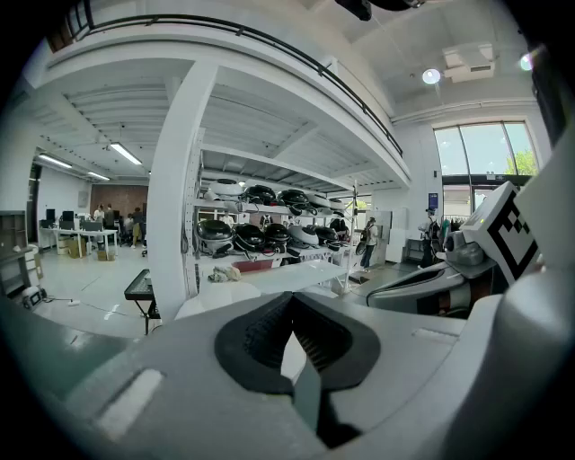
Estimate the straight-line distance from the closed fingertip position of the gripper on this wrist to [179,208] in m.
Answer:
0.94

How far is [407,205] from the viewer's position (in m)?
3.41

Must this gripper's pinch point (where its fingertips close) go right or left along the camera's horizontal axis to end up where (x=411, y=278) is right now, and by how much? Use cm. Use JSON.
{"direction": "right", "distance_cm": 12.7}

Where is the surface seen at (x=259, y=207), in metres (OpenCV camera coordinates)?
(-0.244, -0.163, 1.067)

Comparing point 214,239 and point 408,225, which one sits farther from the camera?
point 408,225

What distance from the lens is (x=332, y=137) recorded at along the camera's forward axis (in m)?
2.12

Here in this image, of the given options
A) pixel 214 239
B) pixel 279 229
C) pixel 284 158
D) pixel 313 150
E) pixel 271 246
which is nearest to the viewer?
pixel 214 239

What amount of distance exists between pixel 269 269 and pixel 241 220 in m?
4.14

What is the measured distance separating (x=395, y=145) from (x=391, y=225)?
2500 mm

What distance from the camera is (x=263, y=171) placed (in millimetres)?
1397

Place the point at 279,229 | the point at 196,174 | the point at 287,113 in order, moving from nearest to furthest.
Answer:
the point at 196,174
the point at 279,229
the point at 287,113

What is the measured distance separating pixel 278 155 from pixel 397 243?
4072mm

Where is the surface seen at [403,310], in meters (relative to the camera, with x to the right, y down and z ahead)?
(0.109, 0.079, 0.095)

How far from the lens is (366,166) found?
9.496 feet

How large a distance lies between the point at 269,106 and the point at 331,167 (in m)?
2.42

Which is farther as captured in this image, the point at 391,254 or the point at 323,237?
the point at 391,254

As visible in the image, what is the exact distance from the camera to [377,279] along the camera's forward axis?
2.44m

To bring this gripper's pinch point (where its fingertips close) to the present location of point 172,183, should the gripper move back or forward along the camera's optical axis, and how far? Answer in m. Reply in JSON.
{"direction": "forward", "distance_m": 0.547}

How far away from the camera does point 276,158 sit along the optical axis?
270.9 cm

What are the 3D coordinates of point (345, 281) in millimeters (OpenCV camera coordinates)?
(859, 826, 1928)

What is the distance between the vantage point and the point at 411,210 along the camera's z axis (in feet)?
10.84

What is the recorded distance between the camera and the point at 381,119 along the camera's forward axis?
270.6cm

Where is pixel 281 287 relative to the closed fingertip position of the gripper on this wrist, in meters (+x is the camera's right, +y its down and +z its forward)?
(-0.090, 0.565, 1.222)

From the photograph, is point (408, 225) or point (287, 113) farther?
point (408, 225)

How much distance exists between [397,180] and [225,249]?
13.421 ft

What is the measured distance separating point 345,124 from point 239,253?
196.5 cm

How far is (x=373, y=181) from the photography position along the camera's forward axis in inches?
162.08
